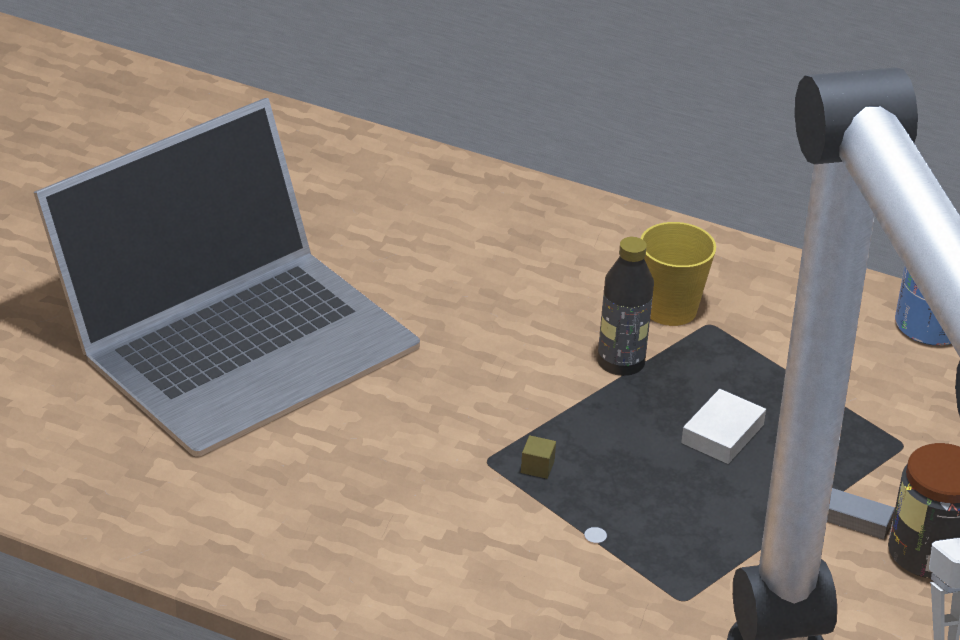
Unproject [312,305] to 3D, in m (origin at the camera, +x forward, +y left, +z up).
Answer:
(2.895, 0.197, 0.017)

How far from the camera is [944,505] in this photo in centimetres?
252.8

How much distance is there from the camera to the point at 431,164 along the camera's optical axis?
3.160 metres

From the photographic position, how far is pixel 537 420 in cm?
276.9

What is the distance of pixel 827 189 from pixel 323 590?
73.8cm

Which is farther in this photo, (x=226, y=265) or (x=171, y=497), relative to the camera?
(x=226, y=265)

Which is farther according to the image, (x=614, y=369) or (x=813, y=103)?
(x=614, y=369)

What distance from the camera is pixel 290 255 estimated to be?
9.716ft

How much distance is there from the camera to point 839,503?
2.650 metres

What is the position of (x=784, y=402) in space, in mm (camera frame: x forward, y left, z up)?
(2272, -281, -76)

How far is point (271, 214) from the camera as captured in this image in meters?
2.937

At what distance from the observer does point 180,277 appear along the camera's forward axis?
2.870 metres

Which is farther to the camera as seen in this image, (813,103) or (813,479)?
(813,479)

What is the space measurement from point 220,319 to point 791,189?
1622mm

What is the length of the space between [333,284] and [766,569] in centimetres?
76.6

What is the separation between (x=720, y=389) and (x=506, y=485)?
0.285m

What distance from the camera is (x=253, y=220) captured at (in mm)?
2923
